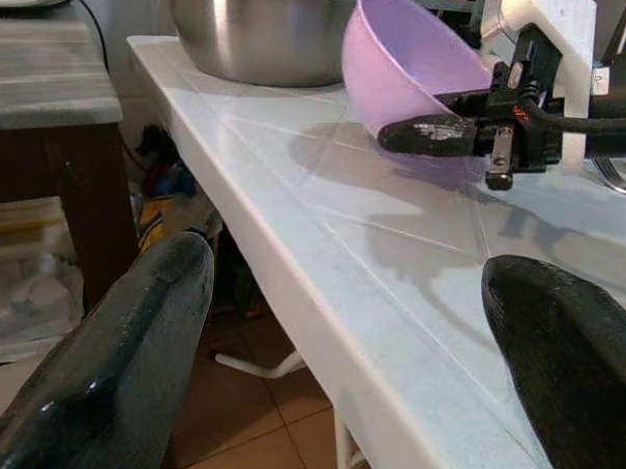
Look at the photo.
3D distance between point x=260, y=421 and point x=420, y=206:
76.2 cm
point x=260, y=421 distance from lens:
87.5 cm
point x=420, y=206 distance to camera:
25.9 cm
